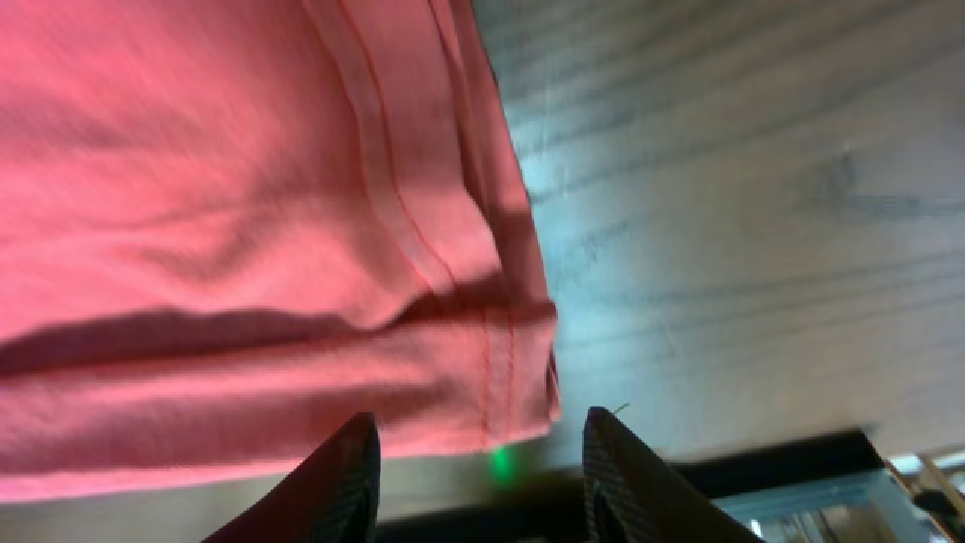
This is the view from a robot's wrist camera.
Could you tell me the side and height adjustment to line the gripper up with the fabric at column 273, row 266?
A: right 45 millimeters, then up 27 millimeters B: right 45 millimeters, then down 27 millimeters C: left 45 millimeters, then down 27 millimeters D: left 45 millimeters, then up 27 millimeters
D
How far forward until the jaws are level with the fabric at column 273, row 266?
26 millimeters
